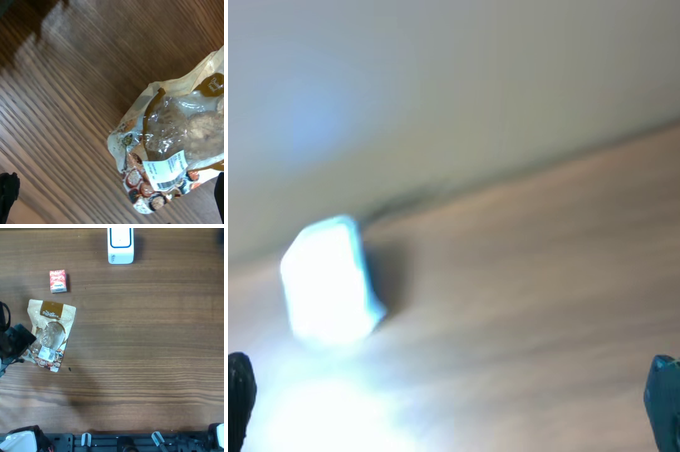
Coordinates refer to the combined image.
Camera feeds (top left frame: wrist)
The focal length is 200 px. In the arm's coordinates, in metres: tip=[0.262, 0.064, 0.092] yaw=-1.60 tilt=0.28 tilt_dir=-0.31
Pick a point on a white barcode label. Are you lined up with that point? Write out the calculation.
White barcode label: at (164, 176)
Spot straight below the gripper: (107, 138)
Error right in the image: about 0.053 m
Error up in the image: about -0.042 m
Image right, in the arm's axes = (cos(yaw), sin(yaw)) = (cos(-1.60), sin(-1.60)) = (-0.029, -1.000)
Image up, in the arm's axes = (-sin(yaw), cos(yaw)) = (1.000, -0.029)
Move = error right * image right + error up * image up = 0.053 * (-0.029, -1.000) + (-0.042) * (1.000, -0.029) = (-0.044, -0.052) m
Goal = tip + move = (0.262, 0.064) + (-0.044, -0.052) = (0.218, 0.012) m
Length of the move = sqrt((-0.044)^2 + (-0.052)^2) = 0.068 m
Lined up (within 0.02 m)? 0.068 >= 0.02, so no
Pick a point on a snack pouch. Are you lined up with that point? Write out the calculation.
Snack pouch: at (208, 118)
Spot straight below the gripper: (107, 138)
Error right in the image: about 0.085 m
Error up in the image: about 0.014 m
Image right, in the arm's axes = (cos(yaw), sin(yaw)) = (cos(-1.60), sin(-1.60)) = (-0.029, -1.000)
Image up, in the arm's axes = (-sin(yaw), cos(yaw)) = (1.000, -0.029)
Move = error right * image right + error up * image up = 0.085 * (-0.029, -1.000) + 0.014 * (1.000, -0.029) = (0.012, -0.085) m
Goal = tip + move = (0.262, 0.064) + (0.012, -0.085) = (0.274, -0.021) m
Length of the move = sqrt(0.012^2 + (-0.085)^2) = 0.086 m
Lined up (within 0.02 m)? 0.086 >= 0.02, so no
